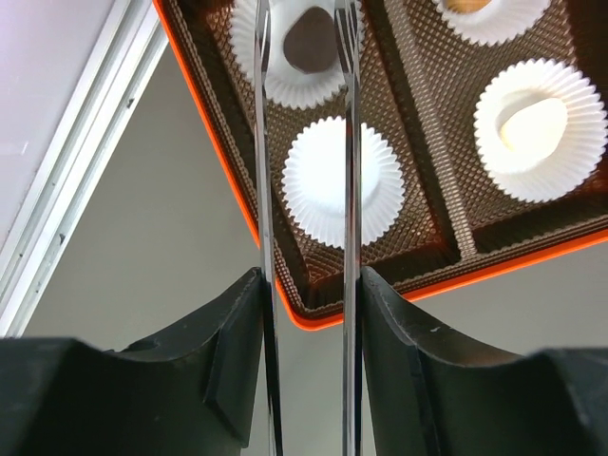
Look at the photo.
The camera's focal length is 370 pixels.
[request] Hit the brown waffle-textured insert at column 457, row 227 from its left side, as seen in the image: would it move toward the picture's middle?
[reply] no
[request] Using screen coordinates where y increases downward, is the dy needed to move a cursor from the brown waffle-textured insert to the white paper cup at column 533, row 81 positive or negative?
[reply] negative
[request] Trimming the image upward from its lower edge, which of the white paper cup or the brown waffle-textured insert is the first to be trimmed off?
[reply] the brown waffle-textured insert
